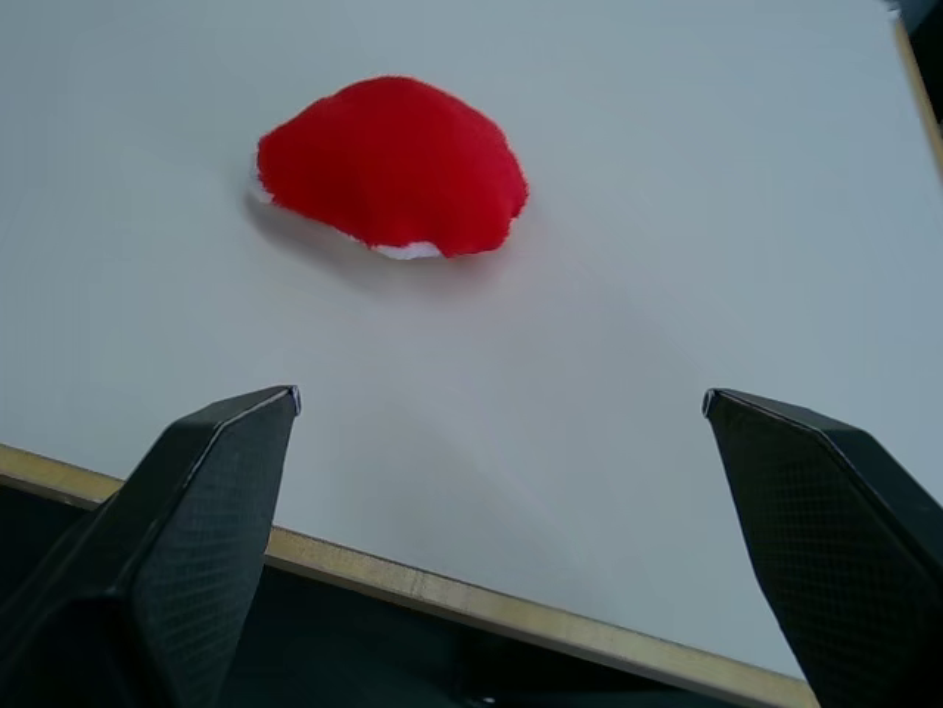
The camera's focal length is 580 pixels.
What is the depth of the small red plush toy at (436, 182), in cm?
19.5
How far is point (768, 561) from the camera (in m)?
0.081
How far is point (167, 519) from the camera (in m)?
0.059
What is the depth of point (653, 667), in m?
0.156
